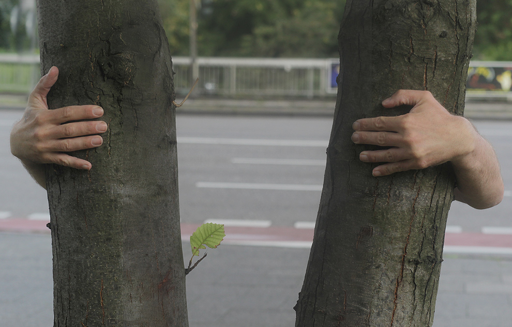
Query: Please report the distance between the lens and the small sprout on trunk located at column 204, row 239. Use inches. Reply in plain English.
Result: About 46.2 in.
Query: Please report the distance between the lens and the surface at column 65, row 150. Use inches. Reply in plain English.
Result: About 41.6 in.
Query: Please report the distance between the lens and the surface at column 75, row 63. Use inches. Reply in plain English.
Result: About 41.9 in.
Query: Please report the distance between the lens and the surface at column 452, row 110. Use inches. Reply in plain English.
Result: About 41.9 in.
Query: Please report the distance between the lens and the surface at column 406, row 209. Use inches. Reply in plain English.
Result: About 41.2 in.
Query: How distant is the small sprout on trunk located at column 204, row 239 from the surface at column 75, row 63? Use inches. Reply in plain English.
Result: roughly 12.2 in
Query: From the surface at column 65, row 150, how far is the surface at column 452, row 110? Use inches. Reply in plain English.
Result: Somewhere around 20.0 in.
